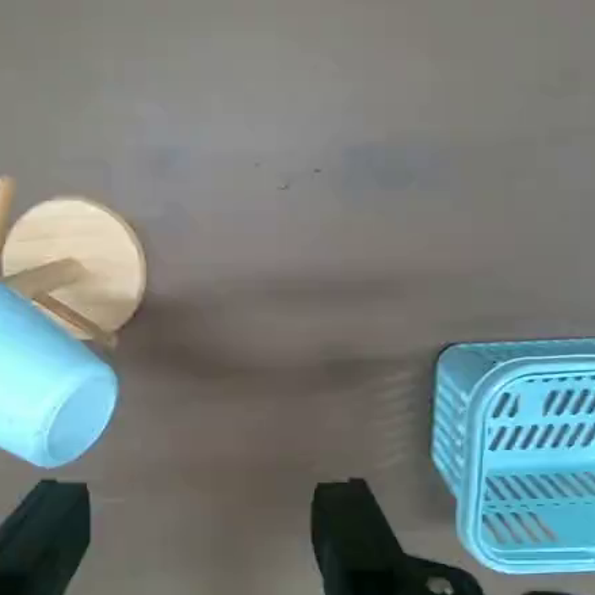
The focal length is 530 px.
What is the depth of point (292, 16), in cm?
50.1
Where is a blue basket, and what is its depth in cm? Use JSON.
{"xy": [560, 450], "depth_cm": 61.1}
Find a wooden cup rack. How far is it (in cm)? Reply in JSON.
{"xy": [75, 264], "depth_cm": 53.0}
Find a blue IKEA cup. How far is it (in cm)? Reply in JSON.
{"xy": [7, 374], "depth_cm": 24.2}
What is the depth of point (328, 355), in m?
0.580
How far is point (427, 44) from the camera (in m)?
0.508
